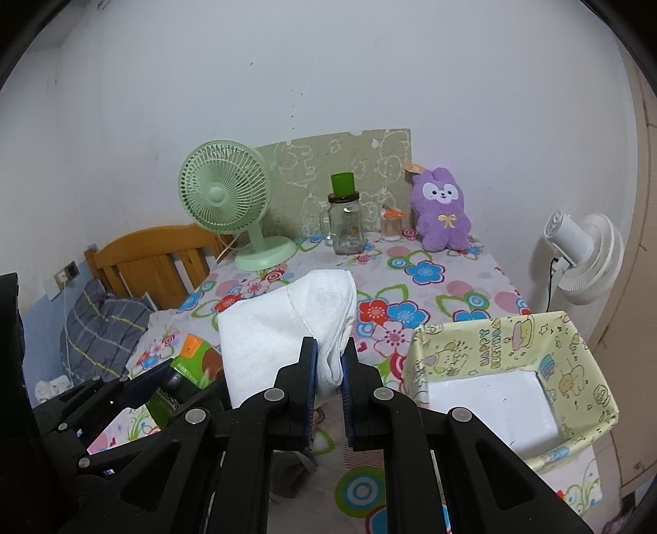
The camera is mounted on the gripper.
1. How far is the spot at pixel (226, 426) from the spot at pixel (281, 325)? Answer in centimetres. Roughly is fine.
The direct distance between the spot at pixel (226, 426) and the spot at pixel (281, 325) works out to 7 centimetres.
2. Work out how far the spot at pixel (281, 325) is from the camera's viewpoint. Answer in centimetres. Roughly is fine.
The spot at pixel (281, 325) is at a depth of 13 centimetres.
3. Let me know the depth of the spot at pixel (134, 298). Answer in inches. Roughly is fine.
In this image, the depth of the spot at pixel (134, 298) is roughly 34 inches.
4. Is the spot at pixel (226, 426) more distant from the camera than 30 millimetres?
yes
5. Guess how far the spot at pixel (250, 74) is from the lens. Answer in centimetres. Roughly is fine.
Measured from the camera, the spot at pixel (250, 74) is 49 centimetres away.
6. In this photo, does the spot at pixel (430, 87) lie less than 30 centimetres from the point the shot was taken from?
no
